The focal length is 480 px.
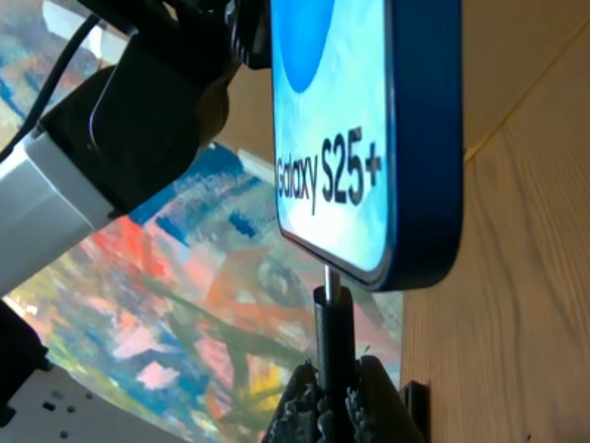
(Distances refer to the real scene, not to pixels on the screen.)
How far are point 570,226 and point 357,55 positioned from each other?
0.467 meters

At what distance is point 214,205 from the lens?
935 mm

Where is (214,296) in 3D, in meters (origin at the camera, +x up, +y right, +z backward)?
(-0.166, -0.177, -1.080)

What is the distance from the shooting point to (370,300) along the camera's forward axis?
98.2 centimetres

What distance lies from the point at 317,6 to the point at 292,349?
1.107 m

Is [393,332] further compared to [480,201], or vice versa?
[393,332]

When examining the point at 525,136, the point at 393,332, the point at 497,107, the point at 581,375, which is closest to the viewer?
the point at 581,375

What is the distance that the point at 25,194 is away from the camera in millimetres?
239

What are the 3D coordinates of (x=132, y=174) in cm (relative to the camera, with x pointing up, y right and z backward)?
(2.1, -7.5, -22.6)

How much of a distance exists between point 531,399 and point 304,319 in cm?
70.1

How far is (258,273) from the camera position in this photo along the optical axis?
3.322 feet

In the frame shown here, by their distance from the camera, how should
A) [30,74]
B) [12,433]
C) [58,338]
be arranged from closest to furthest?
[12,433]
[30,74]
[58,338]

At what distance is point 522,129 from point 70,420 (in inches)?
24.23

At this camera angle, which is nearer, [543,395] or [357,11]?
[357,11]

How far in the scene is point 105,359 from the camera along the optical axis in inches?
51.45

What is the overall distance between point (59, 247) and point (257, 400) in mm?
1118

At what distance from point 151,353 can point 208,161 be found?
0.621 metres

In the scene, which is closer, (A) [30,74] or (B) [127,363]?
(A) [30,74]

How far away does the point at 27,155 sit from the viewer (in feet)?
0.745

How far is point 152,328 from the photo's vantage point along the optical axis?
119.3cm

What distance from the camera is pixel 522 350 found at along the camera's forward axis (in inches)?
16.62

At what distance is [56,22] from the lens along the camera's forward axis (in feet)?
2.614

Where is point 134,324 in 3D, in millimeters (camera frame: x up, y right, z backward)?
(-251, -389, -1195)
